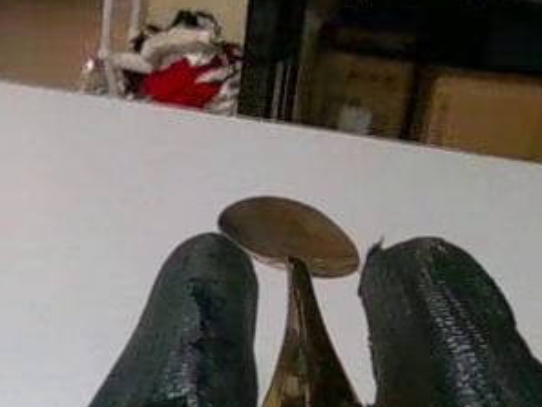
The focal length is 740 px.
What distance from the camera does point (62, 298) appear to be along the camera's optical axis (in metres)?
0.306

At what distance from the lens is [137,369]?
0.069 metres

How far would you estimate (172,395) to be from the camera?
64 mm

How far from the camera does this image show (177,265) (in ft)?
0.296

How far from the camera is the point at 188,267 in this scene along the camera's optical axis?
3.48 inches

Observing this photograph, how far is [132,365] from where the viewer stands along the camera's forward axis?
0.229ft

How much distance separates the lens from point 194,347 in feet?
0.234

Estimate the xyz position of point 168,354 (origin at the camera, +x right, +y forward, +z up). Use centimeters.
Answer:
(-1.0, 7.0, -1.4)

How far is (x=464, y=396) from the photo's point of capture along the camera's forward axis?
6.7 centimetres

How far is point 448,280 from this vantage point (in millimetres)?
82

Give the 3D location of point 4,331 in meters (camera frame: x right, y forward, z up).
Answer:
(-0.103, 0.282, -0.049)
